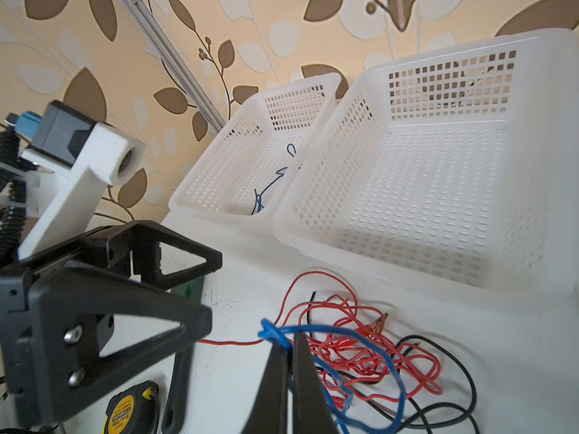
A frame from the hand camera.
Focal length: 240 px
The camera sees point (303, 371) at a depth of 7 cm.
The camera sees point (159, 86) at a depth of 68 cm.
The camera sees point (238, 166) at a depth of 58 cm.
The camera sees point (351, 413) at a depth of 25 cm.
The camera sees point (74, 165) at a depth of 14 cm.
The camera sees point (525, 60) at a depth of 31 cm.
